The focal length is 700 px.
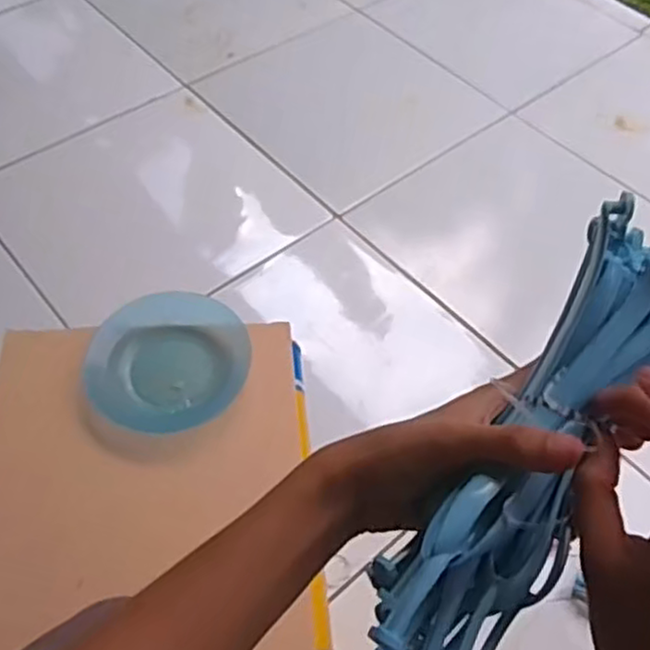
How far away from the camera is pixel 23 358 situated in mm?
555

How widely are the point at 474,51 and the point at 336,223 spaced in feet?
1.91

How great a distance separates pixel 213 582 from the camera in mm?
290

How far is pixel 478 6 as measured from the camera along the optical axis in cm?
136.5

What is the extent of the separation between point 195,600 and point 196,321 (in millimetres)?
335

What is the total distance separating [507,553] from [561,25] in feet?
4.28

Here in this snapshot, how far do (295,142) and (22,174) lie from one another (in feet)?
1.45

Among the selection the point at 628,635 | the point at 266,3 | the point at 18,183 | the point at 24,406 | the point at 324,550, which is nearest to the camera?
the point at 628,635

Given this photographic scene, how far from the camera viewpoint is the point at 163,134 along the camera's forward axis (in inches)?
44.62

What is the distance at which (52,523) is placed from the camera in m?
0.51

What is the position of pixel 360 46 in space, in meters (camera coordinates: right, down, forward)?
(0.061, -0.477, 1.186)

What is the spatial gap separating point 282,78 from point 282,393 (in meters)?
0.77

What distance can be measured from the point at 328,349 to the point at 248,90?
1.707ft

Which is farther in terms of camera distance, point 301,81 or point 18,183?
point 301,81

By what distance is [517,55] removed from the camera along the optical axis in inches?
52.67

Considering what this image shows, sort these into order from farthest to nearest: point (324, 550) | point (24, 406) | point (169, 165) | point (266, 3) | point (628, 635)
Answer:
point (266, 3) → point (169, 165) → point (24, 406) → point (324, 550) → point (628, 635)

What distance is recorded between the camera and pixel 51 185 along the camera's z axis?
1.06 metres

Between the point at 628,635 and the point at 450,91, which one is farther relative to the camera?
the point at 450,91

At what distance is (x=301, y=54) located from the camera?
46.12 inches

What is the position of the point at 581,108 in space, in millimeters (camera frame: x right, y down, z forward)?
(432, -365, 1165)

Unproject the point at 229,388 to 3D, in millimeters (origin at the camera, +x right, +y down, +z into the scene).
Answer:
(-76, 50, 566)

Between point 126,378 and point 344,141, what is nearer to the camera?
point 126,378

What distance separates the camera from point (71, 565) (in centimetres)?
50.8
